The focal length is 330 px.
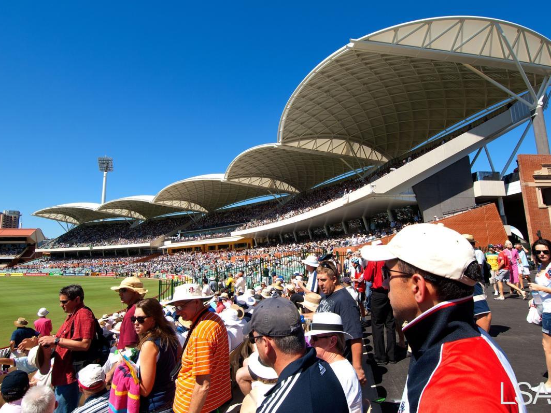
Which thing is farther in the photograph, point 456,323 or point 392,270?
point 392,270

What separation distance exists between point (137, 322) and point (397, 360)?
4.34 meters

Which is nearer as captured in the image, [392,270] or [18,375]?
[392,270]

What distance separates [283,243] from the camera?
45958 mm

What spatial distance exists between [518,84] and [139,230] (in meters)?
65.7

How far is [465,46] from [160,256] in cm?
5226

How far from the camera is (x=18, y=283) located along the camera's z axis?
33.0 m

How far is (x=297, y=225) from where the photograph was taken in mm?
40011

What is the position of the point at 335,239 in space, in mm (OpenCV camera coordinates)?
(6529, 3574, 35314)

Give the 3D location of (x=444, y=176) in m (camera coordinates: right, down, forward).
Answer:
(12.99, -2.30, 24.48)

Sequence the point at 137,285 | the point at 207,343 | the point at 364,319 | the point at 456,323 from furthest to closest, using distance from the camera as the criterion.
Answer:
the point at 364,319 > the point at 137,285 > the point at 207,343 > the point at 456,323

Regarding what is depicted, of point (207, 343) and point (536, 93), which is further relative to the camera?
point (536, 93)

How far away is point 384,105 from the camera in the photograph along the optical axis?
28.3 meters

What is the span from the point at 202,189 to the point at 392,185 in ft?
113

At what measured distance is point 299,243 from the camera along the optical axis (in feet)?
139

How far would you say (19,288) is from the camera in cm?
2717

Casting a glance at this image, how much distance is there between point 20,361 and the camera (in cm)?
499

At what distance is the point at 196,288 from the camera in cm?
320

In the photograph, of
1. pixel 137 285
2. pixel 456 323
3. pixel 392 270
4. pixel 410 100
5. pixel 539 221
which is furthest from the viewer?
pixel 410 100

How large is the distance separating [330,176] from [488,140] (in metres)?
23.6

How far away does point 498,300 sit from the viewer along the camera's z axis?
9.29 m

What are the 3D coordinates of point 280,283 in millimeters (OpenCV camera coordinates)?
(145, 2071, 8728)

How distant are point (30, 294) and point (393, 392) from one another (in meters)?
26.0
